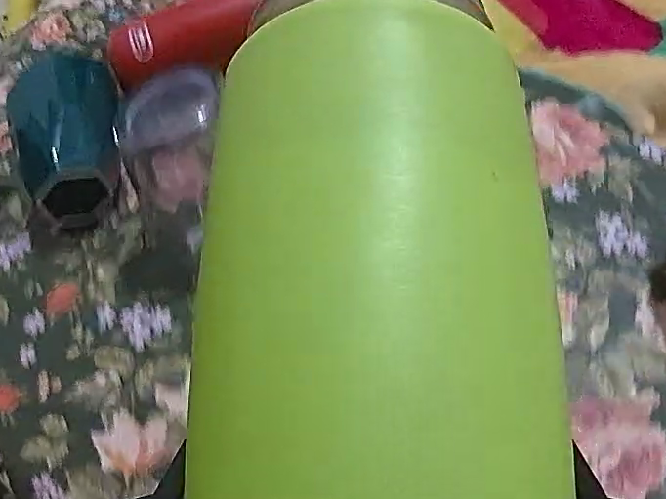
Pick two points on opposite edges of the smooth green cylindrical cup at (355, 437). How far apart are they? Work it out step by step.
True span ≈ 5.8 cm
Opposite edges: (189, 437), (568, 437)
Span in the image = 568 - 189 = 379 px
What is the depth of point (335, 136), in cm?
9.5
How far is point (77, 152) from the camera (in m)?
0.288
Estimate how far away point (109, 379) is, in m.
0.270
